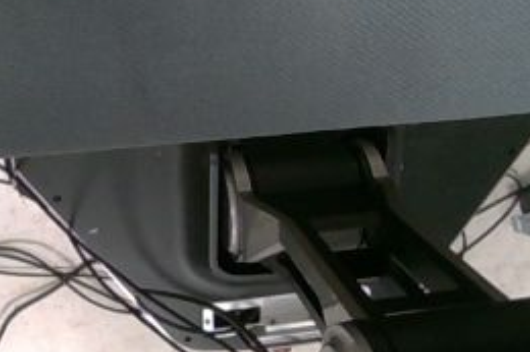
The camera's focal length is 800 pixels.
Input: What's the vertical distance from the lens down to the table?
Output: 14.9 cm.
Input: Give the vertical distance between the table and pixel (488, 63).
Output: 0.0 cm.
